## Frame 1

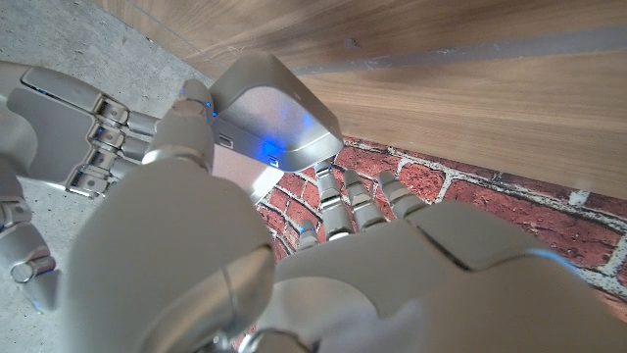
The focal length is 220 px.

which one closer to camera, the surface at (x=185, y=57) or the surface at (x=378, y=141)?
the surface at (x=378, y=141)
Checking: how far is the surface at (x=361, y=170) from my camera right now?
~53.5 cm
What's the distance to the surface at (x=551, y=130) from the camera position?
~21.1 cm
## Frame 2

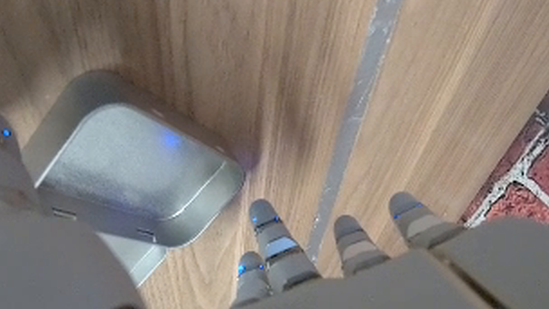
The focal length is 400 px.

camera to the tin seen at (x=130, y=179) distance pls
~19.0 cm
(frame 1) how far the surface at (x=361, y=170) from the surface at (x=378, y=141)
~7.6 cm
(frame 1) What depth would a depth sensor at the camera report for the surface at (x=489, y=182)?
~35.3 cm
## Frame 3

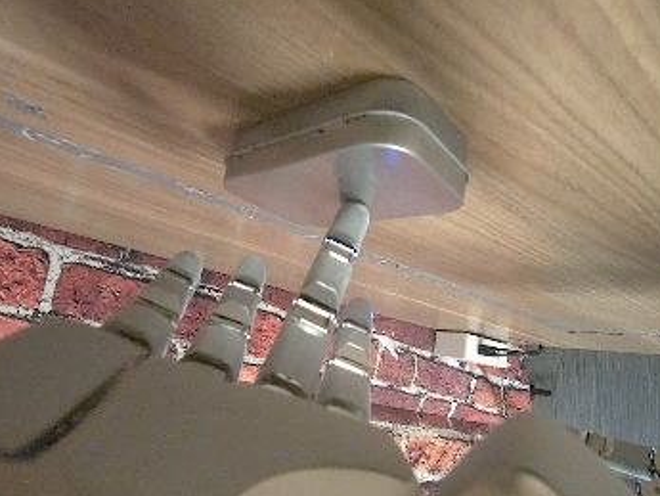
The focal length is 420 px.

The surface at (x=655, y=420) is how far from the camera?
~147.6 cm
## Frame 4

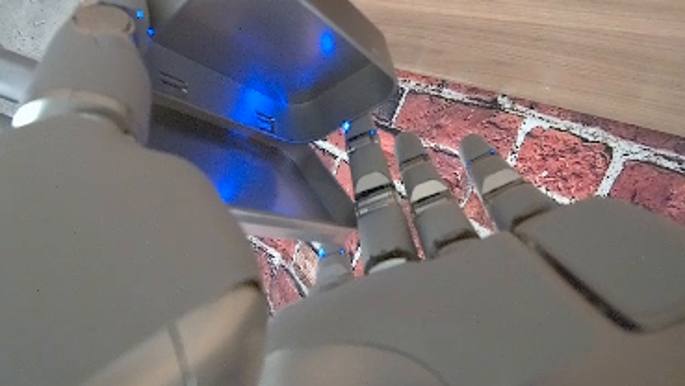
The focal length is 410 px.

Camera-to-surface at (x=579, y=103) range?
~39.3 cm
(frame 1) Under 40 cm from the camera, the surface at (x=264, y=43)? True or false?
true
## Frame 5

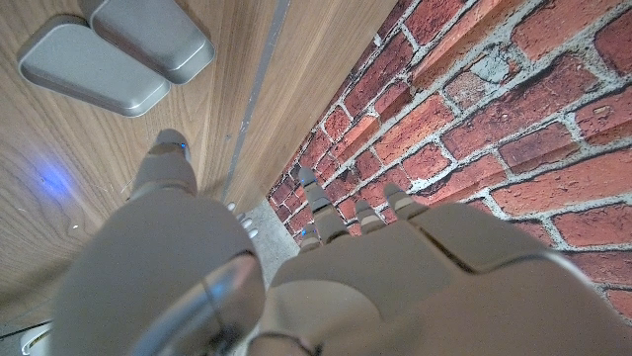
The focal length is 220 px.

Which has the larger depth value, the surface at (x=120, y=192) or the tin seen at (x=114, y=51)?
the surface at (x=120, y=192)
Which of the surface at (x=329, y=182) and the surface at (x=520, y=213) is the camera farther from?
the surface at (x=329, y=182)
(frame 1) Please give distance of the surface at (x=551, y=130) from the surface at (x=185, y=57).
~73.0 cm
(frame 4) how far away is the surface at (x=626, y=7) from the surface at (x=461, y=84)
~28.8 cm
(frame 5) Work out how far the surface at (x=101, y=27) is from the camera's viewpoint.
~17.2 cm
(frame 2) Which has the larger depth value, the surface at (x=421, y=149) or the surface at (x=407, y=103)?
the surface at (x=421, y=149)
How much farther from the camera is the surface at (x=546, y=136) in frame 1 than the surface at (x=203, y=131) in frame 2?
3.0 cm
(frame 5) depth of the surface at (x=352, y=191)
~65.2 cm
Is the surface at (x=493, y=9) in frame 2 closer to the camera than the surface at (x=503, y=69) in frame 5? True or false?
true
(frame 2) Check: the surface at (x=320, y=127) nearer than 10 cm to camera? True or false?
false
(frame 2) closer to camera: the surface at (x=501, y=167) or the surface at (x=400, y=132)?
the surface at (x=400, y=132)
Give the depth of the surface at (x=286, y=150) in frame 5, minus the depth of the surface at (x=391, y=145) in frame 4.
9.5 cm
